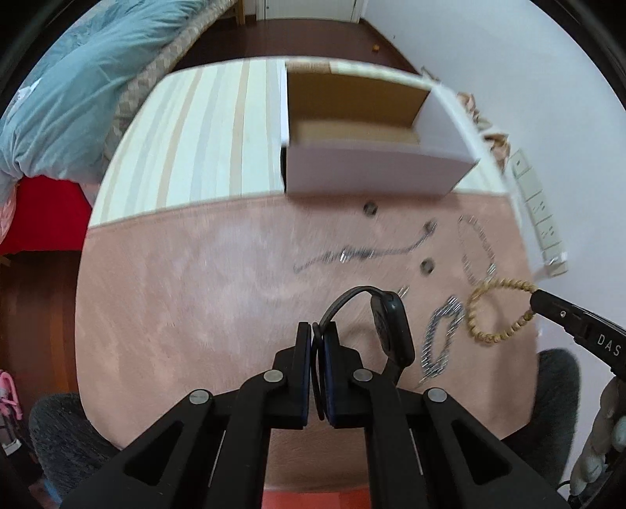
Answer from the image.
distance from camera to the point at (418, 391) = 0.186 meters
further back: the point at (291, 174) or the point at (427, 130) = the point at (427, 130)
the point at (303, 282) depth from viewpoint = 0.206 meters
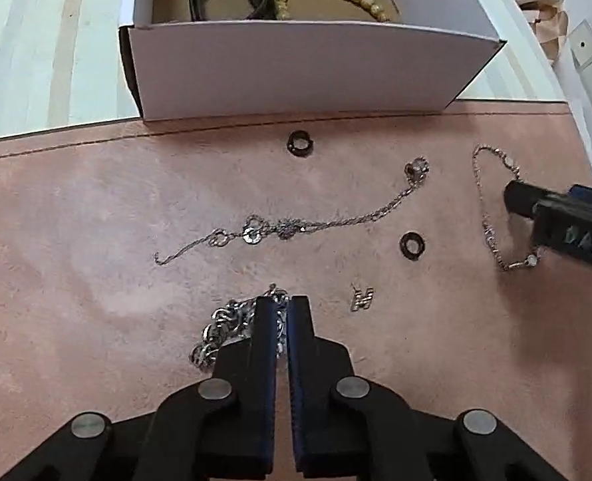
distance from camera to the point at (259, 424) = 0.076 meters
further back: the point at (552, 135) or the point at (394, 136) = the point at (552, 135)
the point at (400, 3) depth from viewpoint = 0.244 meters
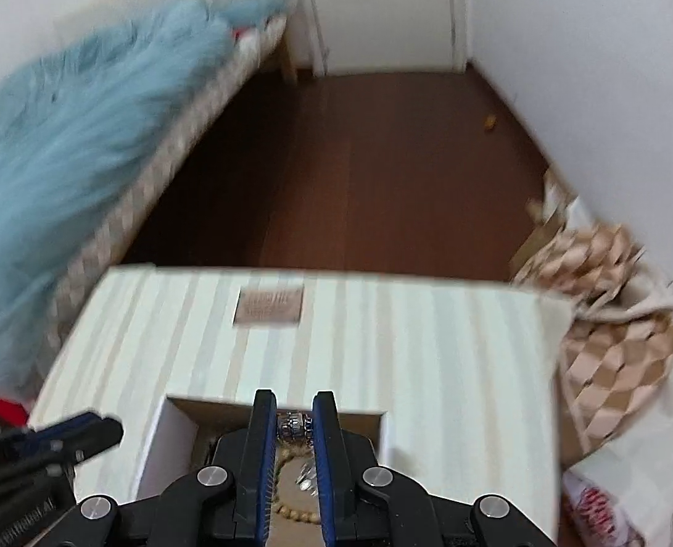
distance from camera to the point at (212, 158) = 1.542 meters
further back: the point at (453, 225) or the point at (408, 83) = the point at (408, 83)
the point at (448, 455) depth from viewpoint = 0.282 meters
